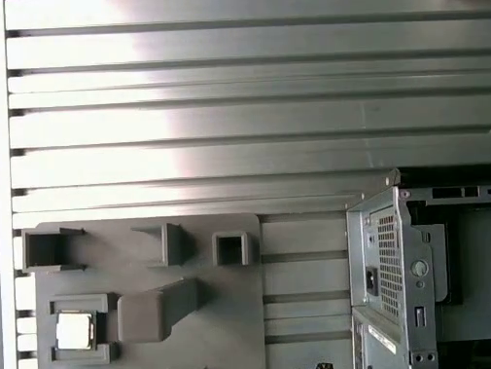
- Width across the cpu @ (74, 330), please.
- 3 cm
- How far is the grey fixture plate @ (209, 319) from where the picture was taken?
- 37 cm
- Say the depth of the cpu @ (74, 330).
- 36 cm
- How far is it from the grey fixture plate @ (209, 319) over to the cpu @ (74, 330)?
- 12 cm
